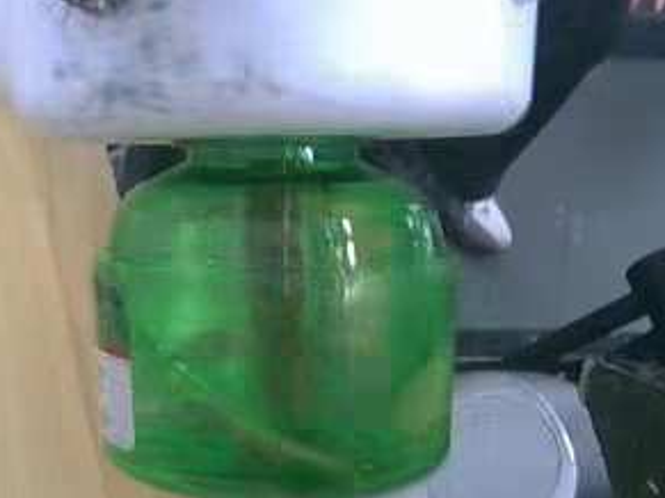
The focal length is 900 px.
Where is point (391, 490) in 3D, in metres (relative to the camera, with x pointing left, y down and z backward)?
(-0.007, 0.028, -0.105)

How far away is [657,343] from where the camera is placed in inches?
24.04

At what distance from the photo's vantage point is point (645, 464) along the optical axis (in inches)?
3.68

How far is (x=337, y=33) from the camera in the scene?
0.08 m

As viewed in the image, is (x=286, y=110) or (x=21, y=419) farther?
(x=21, y=419)

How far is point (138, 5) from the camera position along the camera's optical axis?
0.271 ft

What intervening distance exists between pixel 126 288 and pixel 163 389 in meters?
0.01

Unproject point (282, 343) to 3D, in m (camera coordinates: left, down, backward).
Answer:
(0.006, 0.010, -0.098)

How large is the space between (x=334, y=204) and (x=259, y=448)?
28 millimetres

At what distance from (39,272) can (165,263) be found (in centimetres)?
24.8

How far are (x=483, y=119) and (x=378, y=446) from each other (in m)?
0.04

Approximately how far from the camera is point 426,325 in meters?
0.10

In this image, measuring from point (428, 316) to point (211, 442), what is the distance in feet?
0.09

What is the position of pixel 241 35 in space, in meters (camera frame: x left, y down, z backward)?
(0.008, -0.019, -0.082)

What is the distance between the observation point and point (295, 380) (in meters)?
0.10

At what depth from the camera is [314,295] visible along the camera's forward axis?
0.320 feet

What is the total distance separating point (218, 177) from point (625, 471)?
5.3 cm

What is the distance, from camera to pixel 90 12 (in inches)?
3.26

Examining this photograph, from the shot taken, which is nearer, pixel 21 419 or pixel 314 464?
pixel 314 464

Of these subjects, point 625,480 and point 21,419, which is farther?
point 21,419

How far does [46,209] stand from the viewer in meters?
0.35
